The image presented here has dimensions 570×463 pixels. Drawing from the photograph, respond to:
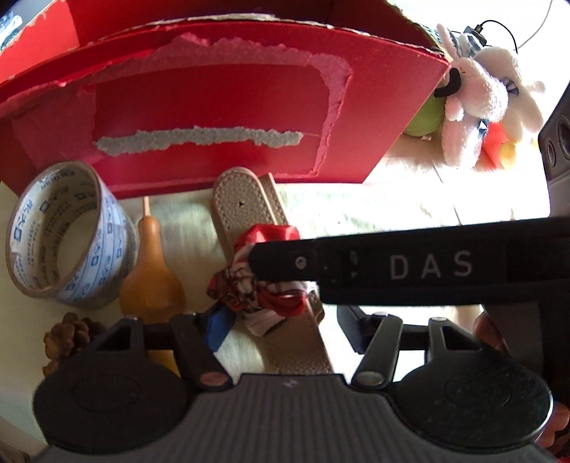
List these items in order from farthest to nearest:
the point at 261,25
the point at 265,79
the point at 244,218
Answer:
1. the point at 244,218
2. the point at 265,79
3. the point at 261,25

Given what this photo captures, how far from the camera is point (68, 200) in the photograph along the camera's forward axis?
136mm

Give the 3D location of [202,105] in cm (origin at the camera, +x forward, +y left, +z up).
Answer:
(10.8, 4.1, 6.1)

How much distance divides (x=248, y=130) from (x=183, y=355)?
0.361 ft

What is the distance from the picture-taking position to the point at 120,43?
63 mm

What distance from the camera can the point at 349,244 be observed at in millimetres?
75

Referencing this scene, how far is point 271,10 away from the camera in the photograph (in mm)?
194

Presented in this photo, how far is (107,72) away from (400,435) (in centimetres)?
14.8

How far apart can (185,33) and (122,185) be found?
120 millimetres

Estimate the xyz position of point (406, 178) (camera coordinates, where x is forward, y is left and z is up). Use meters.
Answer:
(0.216, -0.102, 0.051)

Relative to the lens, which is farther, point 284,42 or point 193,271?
point 193,271

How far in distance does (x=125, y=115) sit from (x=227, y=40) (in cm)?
6.2

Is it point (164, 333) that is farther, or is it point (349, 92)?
point (349, 92)

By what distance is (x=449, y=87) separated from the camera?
168 millimetres

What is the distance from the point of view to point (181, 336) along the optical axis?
3.15 inches

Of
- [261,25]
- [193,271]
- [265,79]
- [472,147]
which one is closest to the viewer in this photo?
[261,25]

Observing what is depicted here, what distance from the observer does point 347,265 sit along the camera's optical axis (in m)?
0.08

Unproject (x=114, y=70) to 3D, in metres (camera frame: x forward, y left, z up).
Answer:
(0.074, 0.072, 0.067)

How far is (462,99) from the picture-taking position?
0.549 ft

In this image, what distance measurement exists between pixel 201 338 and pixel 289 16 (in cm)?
28.8

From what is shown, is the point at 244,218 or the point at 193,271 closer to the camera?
the point at 244,218

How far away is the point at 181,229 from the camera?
0.17m

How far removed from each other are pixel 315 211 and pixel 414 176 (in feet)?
0.35
